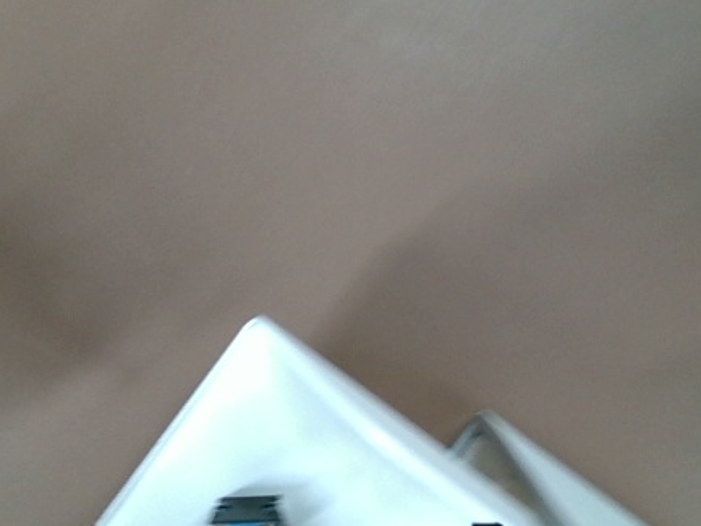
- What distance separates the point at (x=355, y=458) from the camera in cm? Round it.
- 32 centimetres
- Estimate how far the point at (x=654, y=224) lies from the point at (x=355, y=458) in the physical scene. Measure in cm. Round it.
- 28 centimetres
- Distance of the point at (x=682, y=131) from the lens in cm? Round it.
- 44 centimetres
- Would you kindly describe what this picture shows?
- It is a blurry close view of a plain brown surface with soft shadows, with the corner of a white, tray-like object holding a small dark item at the bottom and another pale-edged object beside it.
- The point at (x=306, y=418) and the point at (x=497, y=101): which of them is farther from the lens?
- the point at (x=497, y=101)
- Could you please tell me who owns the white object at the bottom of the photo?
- I'm sorry, but the photo can't show who owns it.
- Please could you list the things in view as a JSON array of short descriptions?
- ["plain brown surface", "white tray-like object with a rounded corner", "small dark item with a bit of blue", "white and grey edged object at the lower right", "tiny dark item at the bottom edge"]
